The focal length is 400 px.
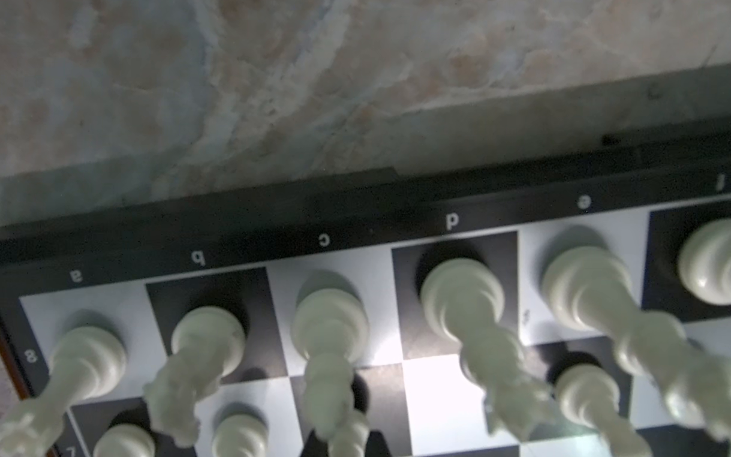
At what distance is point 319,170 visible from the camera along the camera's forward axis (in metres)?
0.11

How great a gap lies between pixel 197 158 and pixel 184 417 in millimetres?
60

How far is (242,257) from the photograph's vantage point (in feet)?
0.33

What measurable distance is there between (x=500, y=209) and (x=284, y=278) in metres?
0.06

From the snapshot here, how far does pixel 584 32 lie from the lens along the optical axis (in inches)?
4.09

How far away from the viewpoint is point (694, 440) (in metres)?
0.13

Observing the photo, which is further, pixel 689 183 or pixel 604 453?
pixel 604 453

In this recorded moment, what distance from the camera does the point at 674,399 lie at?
0.232 ft

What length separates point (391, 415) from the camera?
11.8cm

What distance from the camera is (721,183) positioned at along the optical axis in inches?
3.97

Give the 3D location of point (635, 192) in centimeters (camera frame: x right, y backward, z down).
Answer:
(6.4, -10.0, -0.8)

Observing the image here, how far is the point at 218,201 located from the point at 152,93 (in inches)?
1.24

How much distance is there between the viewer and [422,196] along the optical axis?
0.321 feet

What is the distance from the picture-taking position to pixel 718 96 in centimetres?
11.1

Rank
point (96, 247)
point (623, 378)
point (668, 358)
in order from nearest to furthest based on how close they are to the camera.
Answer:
point (668, 358) < point (96, 247) < point (623, 378)

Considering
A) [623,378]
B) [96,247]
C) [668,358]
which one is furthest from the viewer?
[623,378]

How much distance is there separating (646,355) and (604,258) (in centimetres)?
2.6

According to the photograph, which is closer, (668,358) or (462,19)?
(668,358)

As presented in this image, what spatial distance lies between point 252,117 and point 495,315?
0.07 meters

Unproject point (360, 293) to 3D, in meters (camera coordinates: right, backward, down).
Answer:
(-0.002, -0.105, 0.016)

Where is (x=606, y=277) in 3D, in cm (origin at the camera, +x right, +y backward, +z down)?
(5.4, -9.5, 1.0)

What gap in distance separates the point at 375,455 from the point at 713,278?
8.7 centimetres

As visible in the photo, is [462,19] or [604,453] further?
[604,453]
